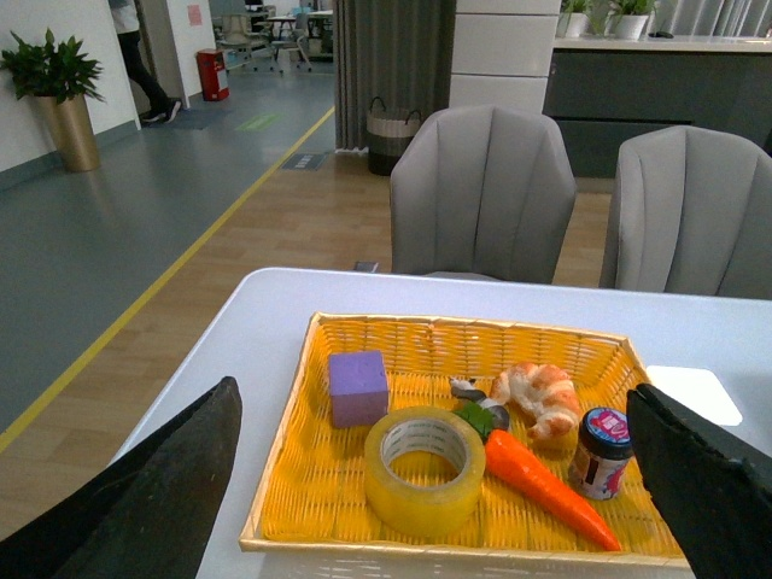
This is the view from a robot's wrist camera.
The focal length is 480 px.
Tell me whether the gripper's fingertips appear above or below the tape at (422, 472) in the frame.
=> above
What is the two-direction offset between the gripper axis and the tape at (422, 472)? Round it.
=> 3 cm right; 32 cm down
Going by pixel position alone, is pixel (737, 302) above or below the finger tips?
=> above
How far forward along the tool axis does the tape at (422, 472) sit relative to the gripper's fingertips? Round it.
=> 25 cm
